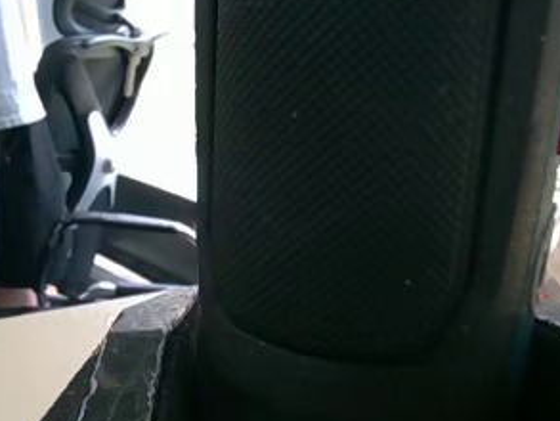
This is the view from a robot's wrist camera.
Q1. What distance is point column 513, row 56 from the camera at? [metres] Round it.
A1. About 0.06 metres.

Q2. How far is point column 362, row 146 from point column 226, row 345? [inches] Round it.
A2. Best guess: 1 inch.

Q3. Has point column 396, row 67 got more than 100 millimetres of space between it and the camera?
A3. No.

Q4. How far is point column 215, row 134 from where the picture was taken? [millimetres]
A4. Roughly 66 millimetres.

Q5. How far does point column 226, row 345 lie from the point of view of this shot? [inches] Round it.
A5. The camera is 3 inches from point column 226, row 345.

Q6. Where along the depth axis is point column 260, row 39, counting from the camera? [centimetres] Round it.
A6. Roughly 6 centimetres.

